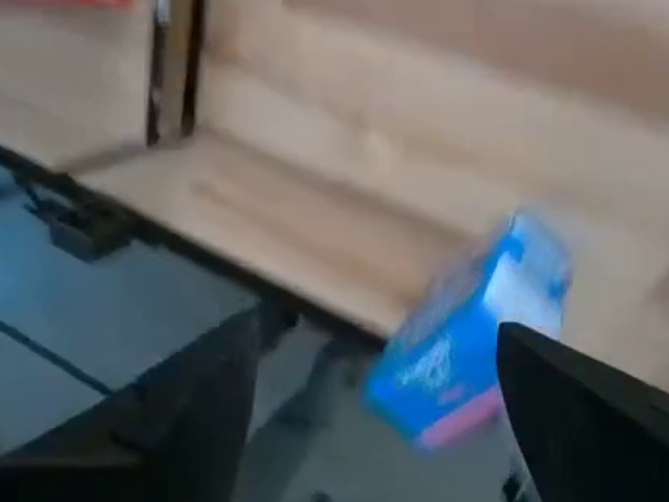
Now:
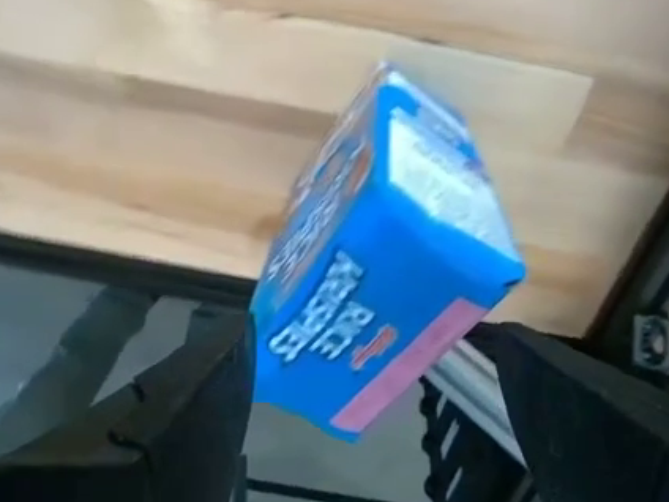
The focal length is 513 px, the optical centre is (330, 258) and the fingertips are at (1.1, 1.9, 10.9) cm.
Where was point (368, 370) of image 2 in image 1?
[444, 402]
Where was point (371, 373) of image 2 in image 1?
[450, 409]
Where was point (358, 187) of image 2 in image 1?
[463, 296]
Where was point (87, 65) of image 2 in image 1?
[317, 171]
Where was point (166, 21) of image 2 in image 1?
[379, 156]
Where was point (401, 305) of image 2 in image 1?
[476, 373]
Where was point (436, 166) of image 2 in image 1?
[520, 292]
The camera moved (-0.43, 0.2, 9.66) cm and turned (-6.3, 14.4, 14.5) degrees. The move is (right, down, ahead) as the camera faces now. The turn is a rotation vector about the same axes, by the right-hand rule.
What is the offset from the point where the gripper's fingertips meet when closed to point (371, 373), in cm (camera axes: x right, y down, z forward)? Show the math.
Same point in image 1: (450, 409)
Lens distortion: small
With the camera's turn undone = (450, 409) rotated by (6.3, -14.4, -14.5) degrees = (344, 329)
Parallax in y = 329 - 373 = -44 px
Pixels from centre = 329 - 258 = 71 px
Depth = (focal length * move down - pixels from centre * move ahead) / parallax = (513 * 0.2 - 71 * 9.66) / (-44) = (102.6 - 685.86) / (-44) = -583.26 / (-44) = 13.3 cm
Right of the camera = (x - centre x) * depth / focal length = (371 - 330) * 13.3 / 513 = 1.1 cm
Down from the camera = (y - centre y) * depth / focal length = (373 - 258) * 13.3 / 513 = 3.0 cm
From the fingertips = (right, down, depth) - fingertips = (1.1, 3.0, 13.3) - (1.1, 1.9, 10.9) = (0.0, 1.1, 2.4) cm
Is that point where the fingertips would close? no
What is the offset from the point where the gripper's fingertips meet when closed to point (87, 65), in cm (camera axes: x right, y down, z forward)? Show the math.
Same point in image 1: (317, 171)
Lens distortion: small
With the camera's turn undone = (317, 171) rotated by (6.3, -14.4, -14.5) degrees = (153, 130)
Parallax in x = 153 - 87 = 66 px
Pixels from centre = 153 - 330 = -177 px
Depth = (focal length * move right - pixels from centre * move ahead) / parallax = (513 * (-0.43) - (-177) * 9.66) / 66 = (-220.59 - (-1709.82)) / 66 = 1489.23 / 66 = 22.6 cm
Right of the camera = (x - centre x) * depth / focal length = (87 - 330) * 22.6 / 513 = -10.7 cm
Down from the camera = (y - centre y) * depth / focal length = (65 - 258) * 22.6 / 513 = -8.5 cm
From the fingertips = (right, down, depth) - fingertips = (-10.7, -8.5, 22.6) - (1.1, 1.9, 10.9) = (-11.8, -10.4, 11.7) cm
Is that point where the fingertips would close? no
